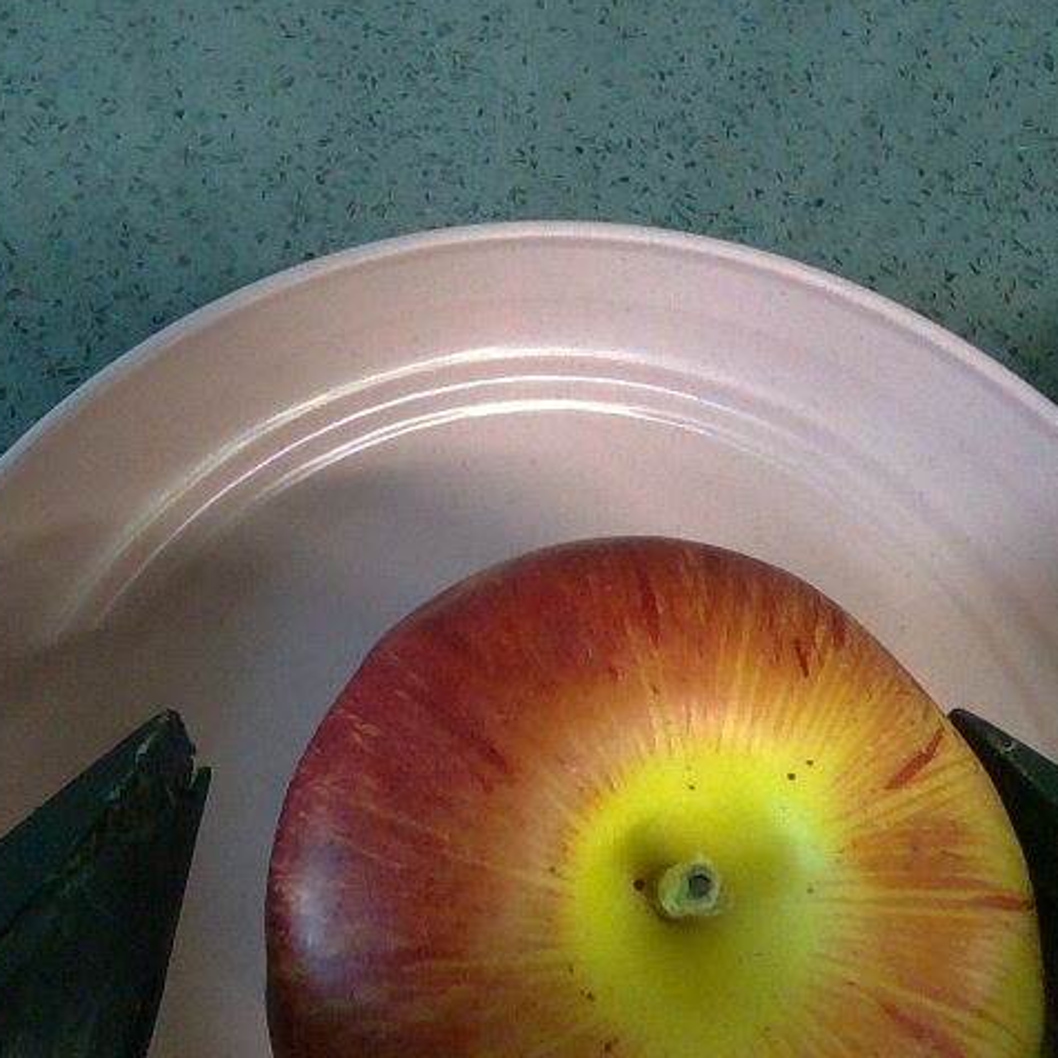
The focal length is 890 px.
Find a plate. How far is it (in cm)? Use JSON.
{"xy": [423, 414], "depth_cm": 14.7}
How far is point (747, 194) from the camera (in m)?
0.184
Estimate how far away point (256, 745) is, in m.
0.134
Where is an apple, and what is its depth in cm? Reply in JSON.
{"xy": [647, 814], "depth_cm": 7.3}
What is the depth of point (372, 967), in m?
0.070
